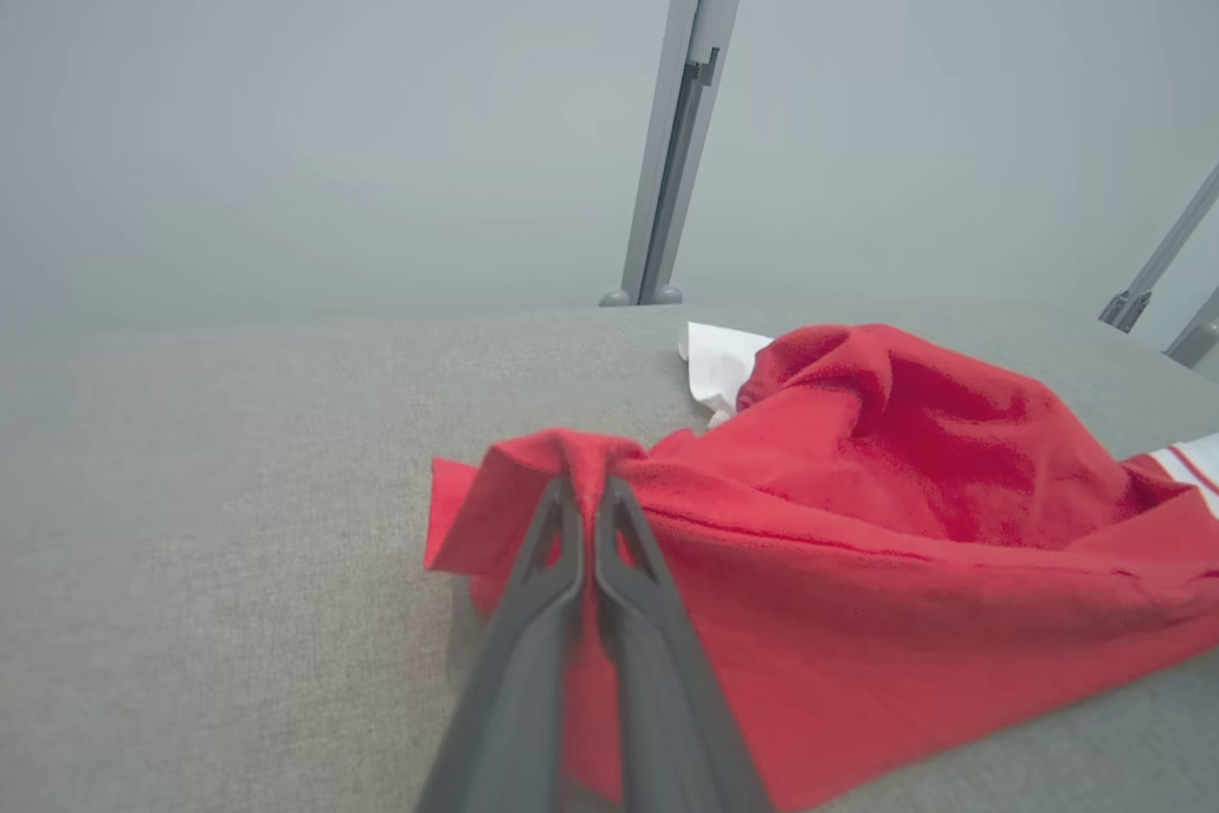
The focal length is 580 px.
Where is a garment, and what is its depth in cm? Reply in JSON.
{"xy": [895, 459], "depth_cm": 25.5}
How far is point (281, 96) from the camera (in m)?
0.482
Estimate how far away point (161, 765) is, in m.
0.155
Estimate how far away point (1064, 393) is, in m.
0.394
